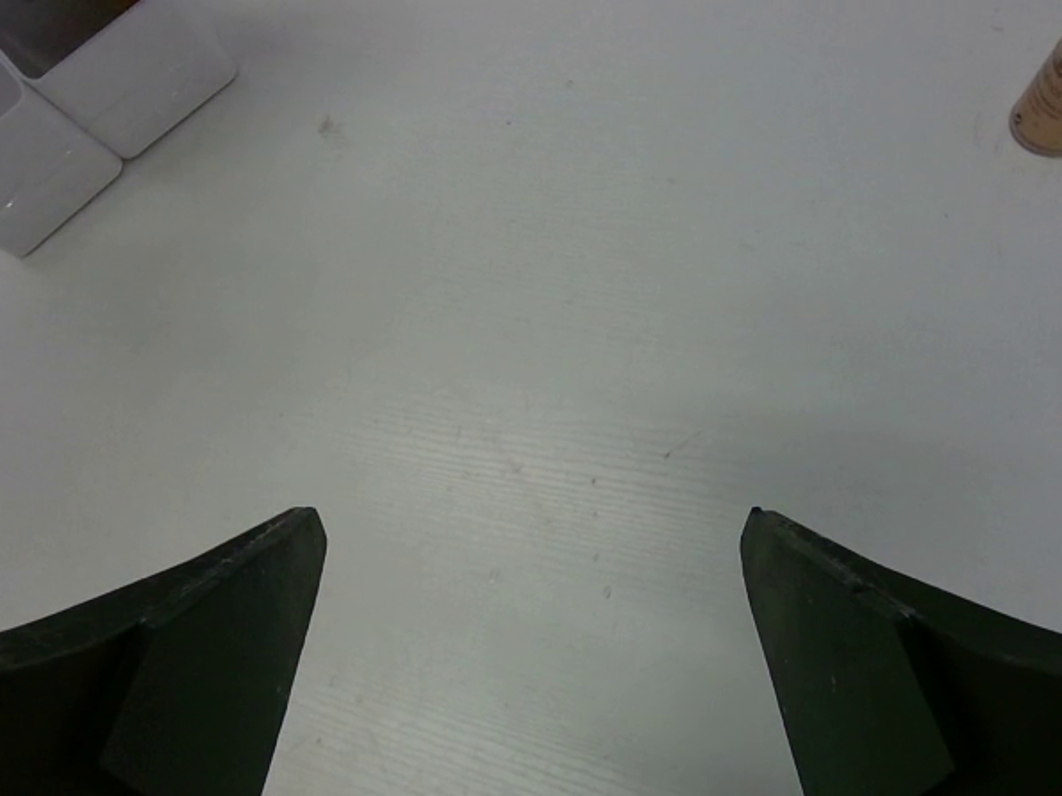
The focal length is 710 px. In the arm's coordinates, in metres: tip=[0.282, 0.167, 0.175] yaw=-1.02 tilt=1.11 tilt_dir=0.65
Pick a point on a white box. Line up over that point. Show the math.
White box: pixel (36, 168)
Going straight down, the gripper lands at: (611, 564)
Offset right in the picture ≈ -0.314 m
Offset up in the picture ≈ 0.221 m
Picture right, in the arm's axes = (cos(yaw), sin(yaw)) = (cos(-1.02), sin(-1.02)) = (0.523, -0.852)
Picture up, in the arm's axes = (-sin(yaw), cos(yaw)) = (0.852, 0.523)
Move = offset right * picture right + offset up * picture up = -0.314 * (0.523, -0.852) + 0.221 * (0.852, 0.523) = (0.024, 0.383) m
New position = tip + move = (0.282, 0.167) + (0.024, 0.383) = (0.306, 0.550) m
Distance to move = sqrt(0.024^2 + 0.383^2) = 0.384 m
Lined up already (within 0.02 m)? 0.384 >= 0.02, so no
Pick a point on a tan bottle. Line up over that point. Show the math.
Tan bottle: pixel (1059, 115)
Going straight down, the gripper lands at: (611, 564)
Offset right in the picture ≈ 0.201 m
Offset up in the picture ≈ 0.185 m
Picture right, in the arm's axes = (cos(yaw), sin(yaw)) = (cos(-1.02), sin(-1.02)) = (0.523, -0.852)
Picture up, in the arm's axes = (-sin(yaw), cos(yaw)) = (0.852, 0.523)
Move = offset right * picture right + offset up * picture up = 0.201 * (0.523, -0.852) + 0.185 * (0.852, 0.523) = (0.263, -0.074) m
New position = tip + move = (0.282, 0.167) + (0.263, -0.074) = (0.545, 0.093) m
Distance to move = sqrt(0.263^2 + (-0.074)^2) = 0.273 m
Lined up already (within 0.02 m)? 0.273 >= 0.02, so no
